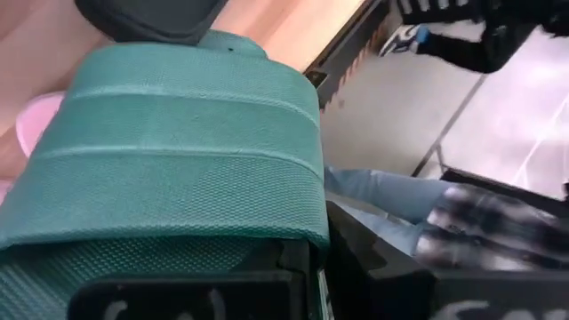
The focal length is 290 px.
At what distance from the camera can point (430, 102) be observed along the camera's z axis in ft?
6.721

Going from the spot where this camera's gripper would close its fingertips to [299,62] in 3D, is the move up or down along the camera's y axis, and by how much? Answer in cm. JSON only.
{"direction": "up", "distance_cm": 15.5}

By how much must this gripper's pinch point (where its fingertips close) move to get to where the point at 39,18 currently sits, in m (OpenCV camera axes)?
(-0.218, -0.141, 0.130)

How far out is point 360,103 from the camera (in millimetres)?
1666

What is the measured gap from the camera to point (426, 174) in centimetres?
230.5

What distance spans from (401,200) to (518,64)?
2.606m

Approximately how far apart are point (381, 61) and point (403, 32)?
186 millimetres

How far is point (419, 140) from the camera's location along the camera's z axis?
2.113 m

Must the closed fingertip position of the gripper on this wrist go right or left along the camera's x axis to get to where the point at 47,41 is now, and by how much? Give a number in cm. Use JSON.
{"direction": "left", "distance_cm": 21.7}

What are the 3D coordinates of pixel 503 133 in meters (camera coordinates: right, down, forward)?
(2.174, -0.294, 2.860)

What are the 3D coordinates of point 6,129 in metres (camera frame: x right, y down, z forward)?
(-0.244, -0.029, 0.248)

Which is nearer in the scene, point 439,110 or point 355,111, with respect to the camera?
point 355,111

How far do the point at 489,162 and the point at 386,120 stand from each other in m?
1.769

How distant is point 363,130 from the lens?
1.746m

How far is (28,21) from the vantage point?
237 millimetres

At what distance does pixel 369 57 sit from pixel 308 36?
135.6cm

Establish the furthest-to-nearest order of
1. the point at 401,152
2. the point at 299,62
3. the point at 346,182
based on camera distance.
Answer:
the point at 401,152 > the point at 346,182 > the point at 299,62

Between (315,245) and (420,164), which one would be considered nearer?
(315,245)

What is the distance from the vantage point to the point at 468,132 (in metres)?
2.474

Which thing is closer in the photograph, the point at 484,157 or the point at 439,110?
the point at 439,110

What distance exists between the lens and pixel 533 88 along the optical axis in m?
2.888

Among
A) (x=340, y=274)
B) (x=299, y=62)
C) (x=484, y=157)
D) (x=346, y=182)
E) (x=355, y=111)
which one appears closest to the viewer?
(x=340, y=274)

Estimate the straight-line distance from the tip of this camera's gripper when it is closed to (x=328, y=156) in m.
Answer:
1.557

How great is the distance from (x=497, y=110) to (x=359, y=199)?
2318 mm

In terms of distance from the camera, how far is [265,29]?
0.350 meters

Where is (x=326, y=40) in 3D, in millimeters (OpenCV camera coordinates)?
(55, -172, 403)

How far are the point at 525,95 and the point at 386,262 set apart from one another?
3723 millimetres
